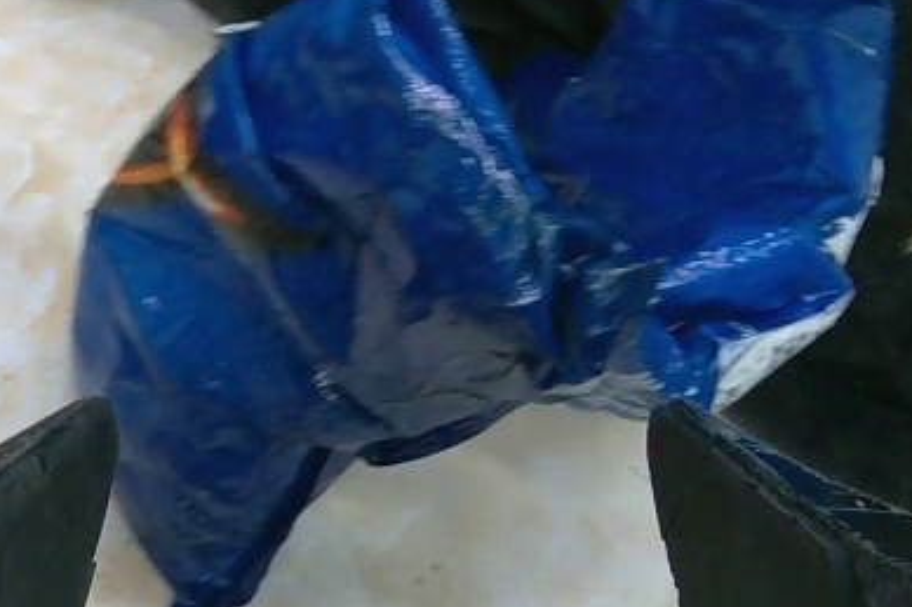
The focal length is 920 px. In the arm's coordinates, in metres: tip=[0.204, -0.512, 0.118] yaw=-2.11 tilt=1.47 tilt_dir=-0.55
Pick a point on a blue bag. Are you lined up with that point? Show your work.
Blue bag: pixel (351, 257)
Spot straight below the gripper: (382, 425)
Error right in the picture ~ -0.008 m
Error up in the picture ~ 0.011 m
Picture right, in the arm's axes = (cos(yaw), sin(yaw)) = (cos(-2.11), sin(-2.11)) = (-0.513, -0.858)
Picture up, in the arm's axes = (-sin(yaw), cos(yaw)) = (0.858, -0.513)
Move = error right * picture right + error up * picture up = -0.008 * (-0.513, -0.858) + 0.011 * (0.858, -0.513) = (0.014, 0.001) m
New position = tip + move = (0.204, -0.512) + (0.014, 0.001) = (0.218, -0.511) m
Length of the move = sqrt(0.014**2 + 0.001**2) = 0.014 m
Lined up (within 0.02 m)? 0.014 < 0.02, so yes
